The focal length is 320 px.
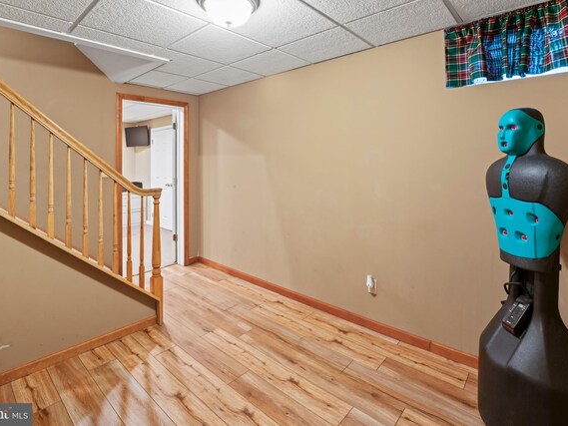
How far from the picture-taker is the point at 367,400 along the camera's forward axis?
1.94 meters

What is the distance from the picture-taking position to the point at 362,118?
2677mm

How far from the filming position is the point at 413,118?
7.87 ft

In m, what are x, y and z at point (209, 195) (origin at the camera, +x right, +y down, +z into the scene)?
(-1.00, -0.24, 4.28)

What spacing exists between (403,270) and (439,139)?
1.03 metres

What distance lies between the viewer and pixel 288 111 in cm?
324

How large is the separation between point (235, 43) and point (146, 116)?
468 cm

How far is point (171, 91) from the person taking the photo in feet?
13.1

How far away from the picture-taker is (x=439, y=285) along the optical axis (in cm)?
238

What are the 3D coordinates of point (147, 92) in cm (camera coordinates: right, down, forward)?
(-160, -141, 375)

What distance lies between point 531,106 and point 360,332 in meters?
2.02

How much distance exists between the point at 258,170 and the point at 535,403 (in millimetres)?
2906

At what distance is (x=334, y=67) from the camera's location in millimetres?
2821

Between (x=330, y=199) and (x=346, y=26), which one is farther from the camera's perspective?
(x=330, y=199)

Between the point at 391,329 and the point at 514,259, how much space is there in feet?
4.37

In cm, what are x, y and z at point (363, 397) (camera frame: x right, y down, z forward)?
(49, 113, 197)

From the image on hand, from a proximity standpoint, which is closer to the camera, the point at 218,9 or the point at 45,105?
the point at 218,9

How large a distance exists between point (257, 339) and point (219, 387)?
61 centimetres

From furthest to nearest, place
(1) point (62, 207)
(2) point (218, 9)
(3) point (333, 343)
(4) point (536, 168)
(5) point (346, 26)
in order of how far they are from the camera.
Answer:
(1) point (62, 207)
(3) point (333, 343)
(5) point (346, 26)
(2) point (218, 9)
(4) point (536, 168)

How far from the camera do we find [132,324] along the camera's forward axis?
2.66m

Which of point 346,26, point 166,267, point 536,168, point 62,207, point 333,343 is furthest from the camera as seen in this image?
point 166,267

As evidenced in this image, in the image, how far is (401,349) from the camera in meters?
2.48

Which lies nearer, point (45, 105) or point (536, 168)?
point (536, 168)
